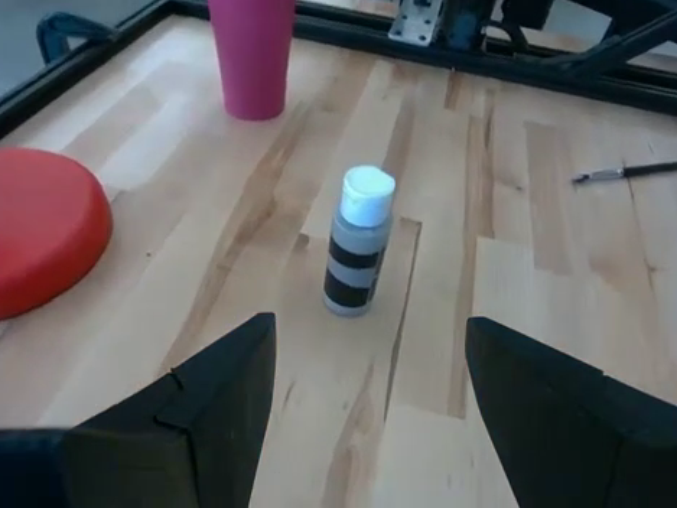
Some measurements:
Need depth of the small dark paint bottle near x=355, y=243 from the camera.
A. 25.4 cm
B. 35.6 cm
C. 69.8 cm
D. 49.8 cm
A.
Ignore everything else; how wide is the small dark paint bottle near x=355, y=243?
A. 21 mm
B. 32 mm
B.
